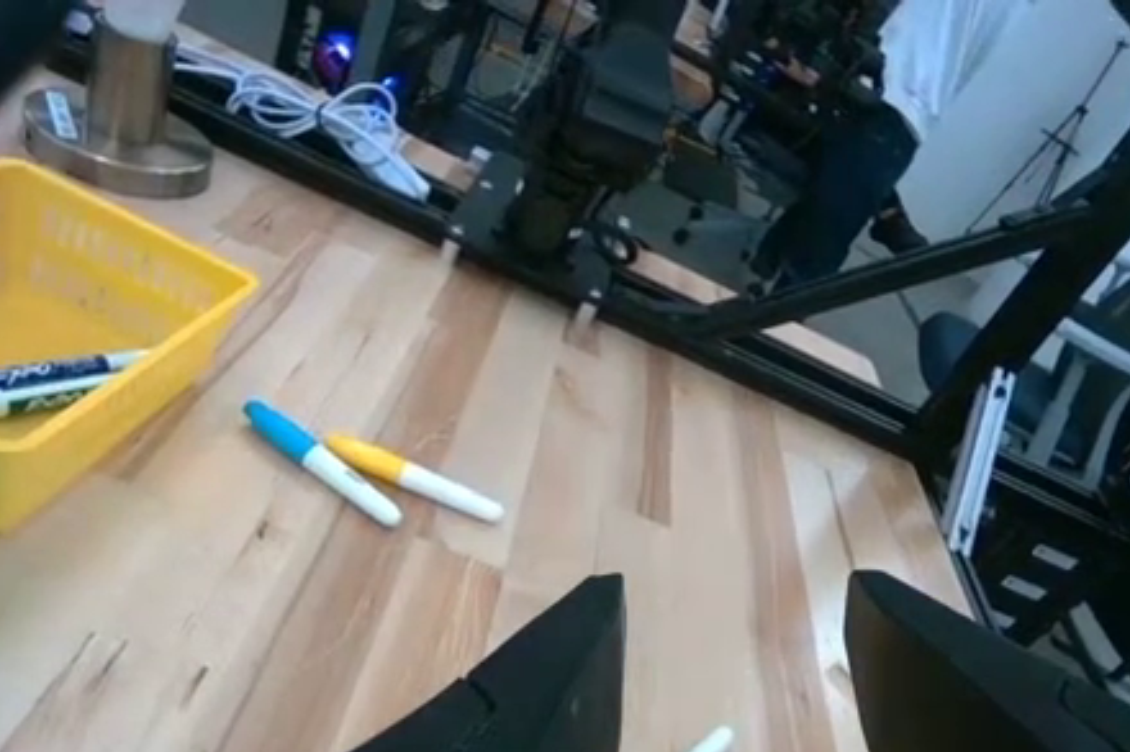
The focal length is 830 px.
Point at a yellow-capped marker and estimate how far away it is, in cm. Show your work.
Position in the image: (368, 458)
Edges: (328, 442), (502, 512)
Span in the image = √((502 - 328)² + (512 - 442)²) = 188 px
Real span ≈ 8.7 cm
Depth = focal length × real span / span in the image = 830 × 8.7 / 188 = 38.4 cm
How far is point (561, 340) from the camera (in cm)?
58.6
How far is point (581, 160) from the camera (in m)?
0.574
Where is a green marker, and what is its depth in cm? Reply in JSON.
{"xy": [3, 401], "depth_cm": 31.5}
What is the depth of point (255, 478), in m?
0.361
